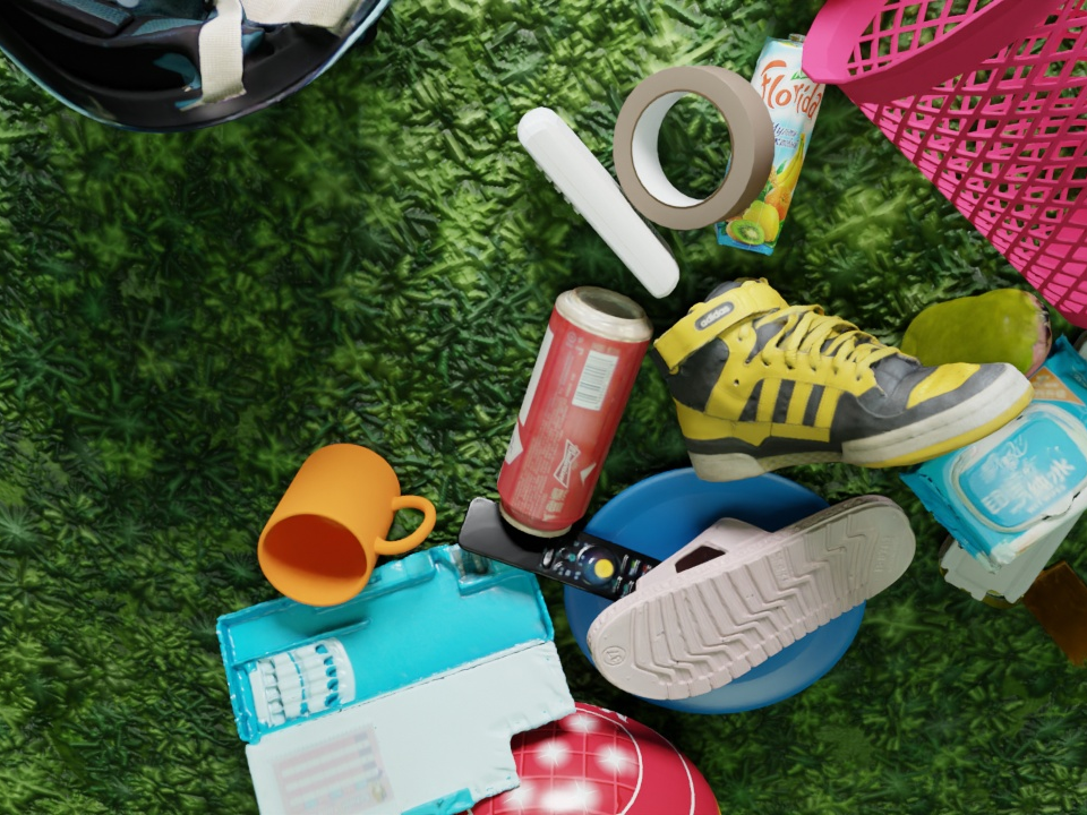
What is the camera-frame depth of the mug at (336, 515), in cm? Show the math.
Edge pixels: (392, 468), (278, 591)
True span parallel to the image plane ≈ 11.9 cm
Span in pixels = √((392 - 278)² + (591 - 468)²) = 168 px
Focal length ≈ 1040 px
Depth = focal length · true span / span in pixels = 1040 · 11.9 / 168 = 73.7 cm
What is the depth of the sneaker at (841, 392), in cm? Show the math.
Edge pixels: (674, 406), (1026, 377)
True span parallel to the image plane ≈ 21.3 cm
Span in pixels = √((1026 - 674)² + (406 - 377)²) = 353 px
Depth = focal length · true span / span in pixels = 1040 · 21.3 / 353 = 62.8 cm
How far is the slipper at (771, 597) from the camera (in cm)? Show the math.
Edge pixels: (602, 676), (893, 500)
True span parallel to the image plane ≈ 23.9 cm
Span in pixels = √((893 - 602)² + (676 - 500)²) = 340 px
Depth = focal length · true span / span in pixels = 1040 · 23.9 / 340 = 73.1 cm
